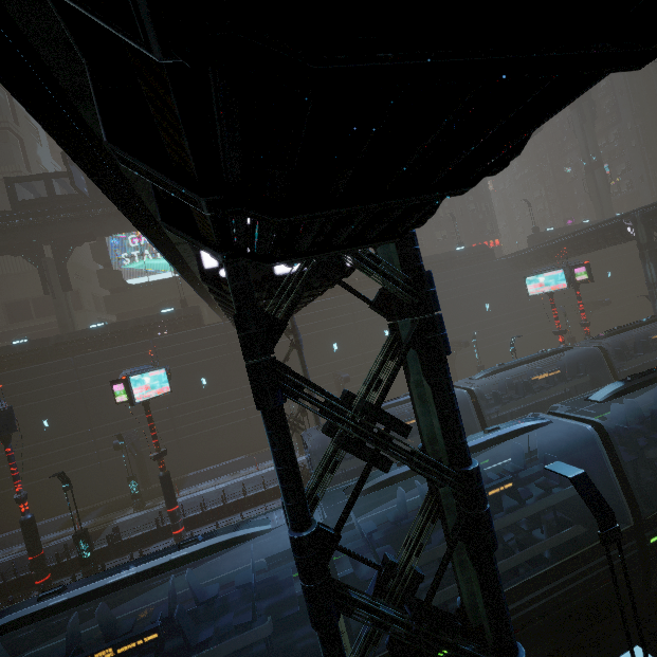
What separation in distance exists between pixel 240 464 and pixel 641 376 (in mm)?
26048

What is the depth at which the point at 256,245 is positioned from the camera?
333 centimetres

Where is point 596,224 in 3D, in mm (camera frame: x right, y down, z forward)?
(22346, -8646, 28304)

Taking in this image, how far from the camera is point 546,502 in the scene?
8635 mm

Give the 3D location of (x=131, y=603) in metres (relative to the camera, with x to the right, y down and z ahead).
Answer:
(-8.53, 11.93, 14.59)

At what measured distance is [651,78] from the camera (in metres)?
58.2

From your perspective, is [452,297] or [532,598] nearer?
[532,598]

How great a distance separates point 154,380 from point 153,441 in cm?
318

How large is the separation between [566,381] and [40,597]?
21.3 meters

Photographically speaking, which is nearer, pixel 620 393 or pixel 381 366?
pixel 381 366

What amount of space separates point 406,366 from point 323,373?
1050 inches

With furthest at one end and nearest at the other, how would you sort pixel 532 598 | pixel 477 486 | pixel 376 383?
1. pixel 532 598
2. pixel 376 383
3. pixel 477 486

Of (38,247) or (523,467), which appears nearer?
(523,467)

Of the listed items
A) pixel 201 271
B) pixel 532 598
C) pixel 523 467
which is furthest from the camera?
pixel 523 467

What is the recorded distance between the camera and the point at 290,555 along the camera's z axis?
15822 mm

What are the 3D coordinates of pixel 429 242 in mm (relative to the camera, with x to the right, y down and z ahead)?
(14155, -12054, 47766)

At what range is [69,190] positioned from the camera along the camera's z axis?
3218 centimetres

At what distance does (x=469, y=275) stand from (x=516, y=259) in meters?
5.39

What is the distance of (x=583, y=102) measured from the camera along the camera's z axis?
45479mm

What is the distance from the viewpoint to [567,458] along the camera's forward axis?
33.8ft

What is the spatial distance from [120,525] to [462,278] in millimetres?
36188

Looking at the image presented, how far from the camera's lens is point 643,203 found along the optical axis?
57970 millimetres

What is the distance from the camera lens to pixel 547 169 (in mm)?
72709
